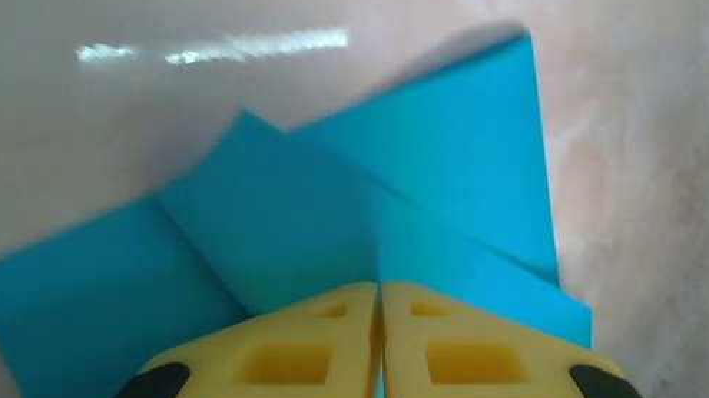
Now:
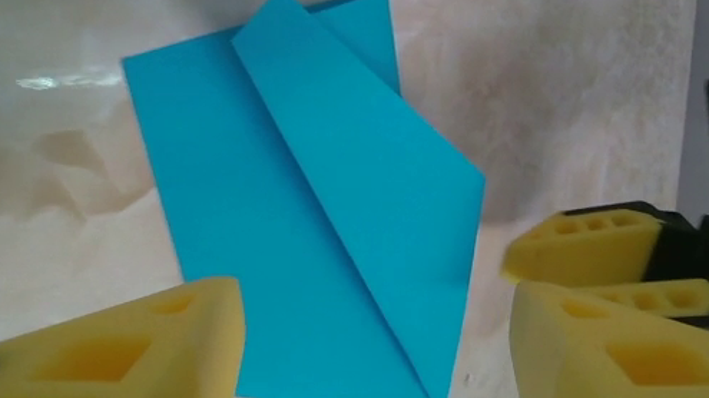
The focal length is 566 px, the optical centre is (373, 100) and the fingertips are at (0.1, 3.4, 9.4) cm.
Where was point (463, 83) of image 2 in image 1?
[660, 165]
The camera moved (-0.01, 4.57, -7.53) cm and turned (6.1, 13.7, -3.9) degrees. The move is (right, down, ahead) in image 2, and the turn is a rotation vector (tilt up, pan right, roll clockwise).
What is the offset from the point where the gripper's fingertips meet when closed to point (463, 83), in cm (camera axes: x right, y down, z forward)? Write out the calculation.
Match in image 1: (660, 165)
Lens distortion: small
With the camera's turn undone = (660, 165) rotated by (-6.1, -13.7, 3.9) degrees = (503, 233)
Disparity in y = 233 - 83 = 150 px
Pixels from centre = 233 - 100 = 133 px
Depth = (focal length * move down - pixels from centre * move ahead) / disparity = (566 * 4.57 - 133 * (-7.53)) / 150 = (2586.62 - (-1001.49)) / 150 = 3588.11 / 150 = 23.9 cm
Right of the camera = (x - centre x) * depth / focal length = (463 - 373) * 23.9 / 566 = 3.8 cm
Down from the camera = (y - centre y) * depth / focal length = (83 - 100) * 23.9 / 566 = -0.7 cm
Offset = (right, down, depth) - fingertips = (3.8, -0.7, 23.9) - (0.1, 3.4, 9.4) = (3.7, -4.1, 14.5) cm
Would closing now pinch that exact spot? no
